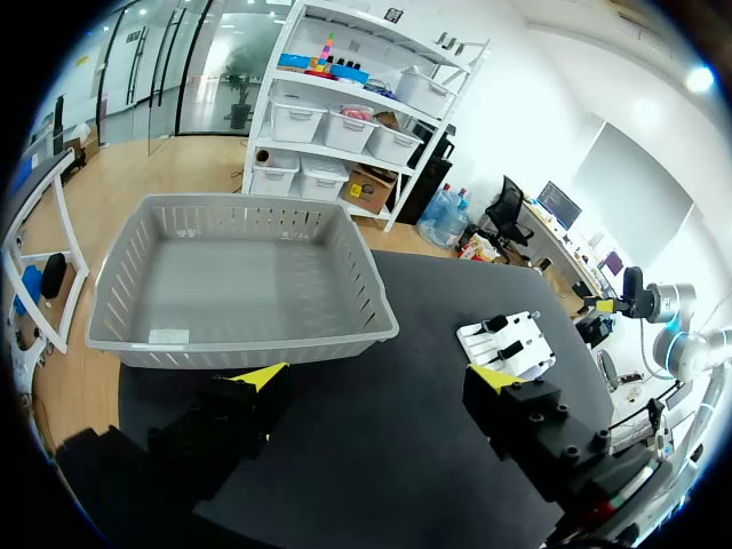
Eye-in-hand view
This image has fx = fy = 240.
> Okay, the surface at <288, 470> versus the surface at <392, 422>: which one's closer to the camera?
The surface at <288, 470>.
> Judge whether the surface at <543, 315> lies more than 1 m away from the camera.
Nope.
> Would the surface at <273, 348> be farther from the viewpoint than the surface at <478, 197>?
Nope.
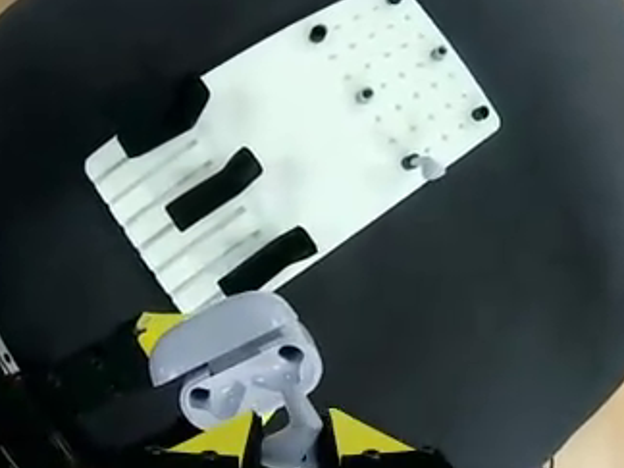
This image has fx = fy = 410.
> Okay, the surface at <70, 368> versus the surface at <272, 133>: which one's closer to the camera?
The surface at <70, 368>.
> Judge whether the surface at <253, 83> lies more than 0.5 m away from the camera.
Nope.
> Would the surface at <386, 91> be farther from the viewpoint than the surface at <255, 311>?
Yep.
